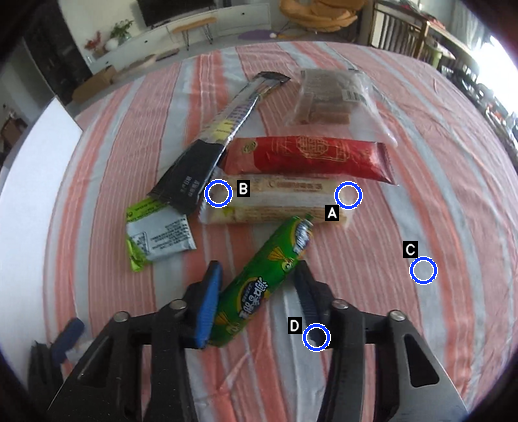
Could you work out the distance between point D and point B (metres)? 0.104 meters
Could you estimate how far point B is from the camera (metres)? 0.133 meters
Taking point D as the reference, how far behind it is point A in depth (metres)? 0.071 meters
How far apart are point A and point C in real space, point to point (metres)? 0.087 meters
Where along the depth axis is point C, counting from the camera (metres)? 0.109 meters
